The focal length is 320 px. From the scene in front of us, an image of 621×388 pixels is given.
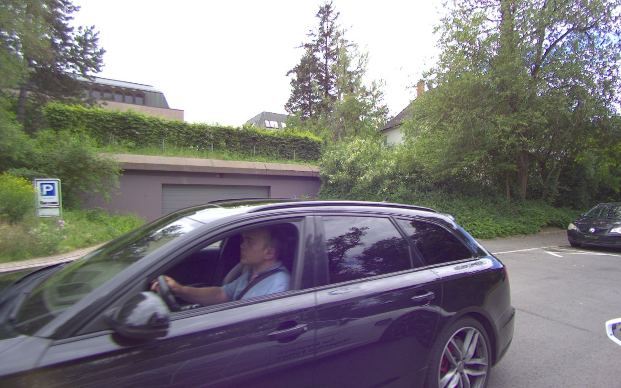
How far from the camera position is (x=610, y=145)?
1603 cm

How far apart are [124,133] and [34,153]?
530 cm

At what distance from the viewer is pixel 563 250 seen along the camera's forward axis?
9.00 meters

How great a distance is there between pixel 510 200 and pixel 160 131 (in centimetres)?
1719

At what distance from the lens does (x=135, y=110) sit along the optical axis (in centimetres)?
1590

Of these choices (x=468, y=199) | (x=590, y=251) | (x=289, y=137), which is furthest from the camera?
(x=289, y=137)

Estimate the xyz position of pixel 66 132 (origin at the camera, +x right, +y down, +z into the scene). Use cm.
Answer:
(-928, -232, 1201)

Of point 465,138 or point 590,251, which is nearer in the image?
point 590,251

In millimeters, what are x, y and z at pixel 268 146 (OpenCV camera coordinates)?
(-2691, -2906, 19485)

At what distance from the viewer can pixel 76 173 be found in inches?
435

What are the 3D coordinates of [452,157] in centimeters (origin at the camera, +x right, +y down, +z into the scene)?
(577, -154, 1312)

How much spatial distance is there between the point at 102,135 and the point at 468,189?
55.4ft

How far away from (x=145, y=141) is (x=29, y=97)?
8.50 meters

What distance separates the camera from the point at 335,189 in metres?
16.9

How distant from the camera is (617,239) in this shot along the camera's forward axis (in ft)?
30.5

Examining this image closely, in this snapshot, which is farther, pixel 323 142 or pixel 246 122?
pixel 323 142

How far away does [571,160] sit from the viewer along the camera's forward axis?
1675cm

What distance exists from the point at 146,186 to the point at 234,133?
5.70 meters

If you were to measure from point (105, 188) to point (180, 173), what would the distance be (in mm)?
4448

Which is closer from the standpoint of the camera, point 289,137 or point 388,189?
point 388,189

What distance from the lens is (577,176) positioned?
15.6 m

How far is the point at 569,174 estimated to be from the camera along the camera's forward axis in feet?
51.5

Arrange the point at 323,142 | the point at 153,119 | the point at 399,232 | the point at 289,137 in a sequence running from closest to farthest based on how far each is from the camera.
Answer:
1. the point at 399,232
2. the point at 153,119
3. the point at 289,137
4. the point at 323,142
